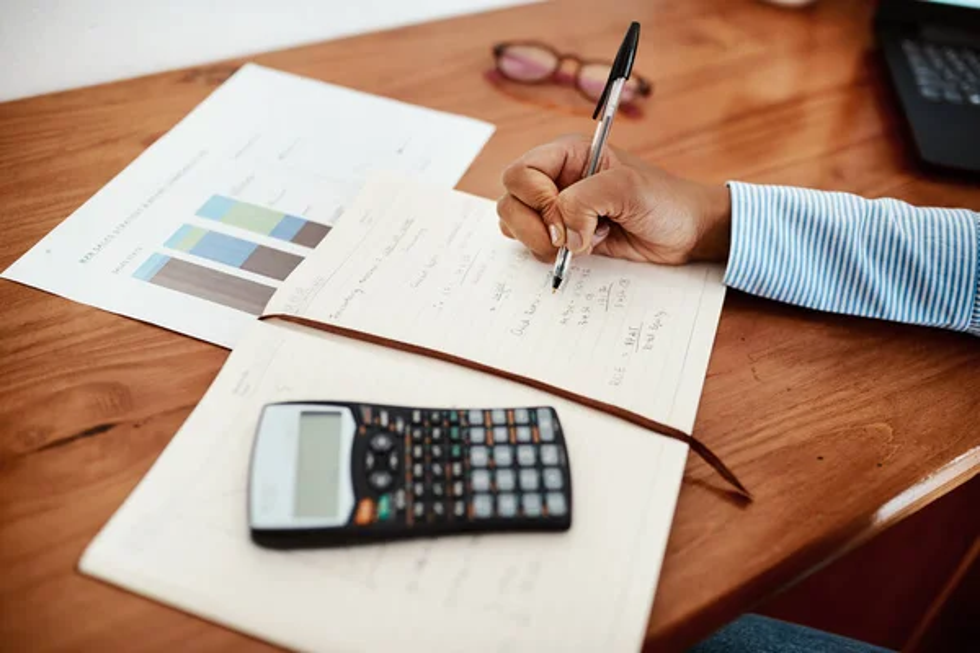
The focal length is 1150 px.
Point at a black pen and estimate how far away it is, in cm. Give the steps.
Location: (601, 129)
Edge pixels: (552, 293), (634, 22)
Span in pixels = √((634 - 552)² + (293 - 22)²) = 283 px
Physical span ≈ 14.7 cm
Depth = focal length · physical span / span in pixels = 1150 · 14.7 / 283 = 59.7 cm
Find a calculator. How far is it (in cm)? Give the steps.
Location: (402, 474)
Edge pixels: (252, 477), (569, 467)
Span in pixels = √((569 - 252)² + (477 - 467)²) = 317 px
Physical span ≈ 14.0 cm
Depth = focal length · physical span / span in pixels = 1150 · 14.0 / 317 = 50.8 cm
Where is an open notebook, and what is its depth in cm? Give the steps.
Location: (512, 306)
Edge pixels: (316, 250), (708, 361)
Span in pixels = √((708 - 316)² + (361 - 250)²) = 407 px
Physical span ≈ 21.2 cm
Depth = focal length · physical span / span in pixels = 1150 · 21.2 / 407 = 59.9 cm
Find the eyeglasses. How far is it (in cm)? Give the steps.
Location: (551, 69)
Edge pixels: (494, 53), (650, 92)
Span in pixels = √((650 - 494)² + (92 - 53)²) = 161 px
Physical span ≈ 11.1 cm
Depth = focal length · physical span / span in pixels = 1150 · 11.1 / 161 = 79.3 cm
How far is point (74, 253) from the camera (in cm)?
62.1
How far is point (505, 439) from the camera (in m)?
0.525
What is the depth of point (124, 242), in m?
0.630
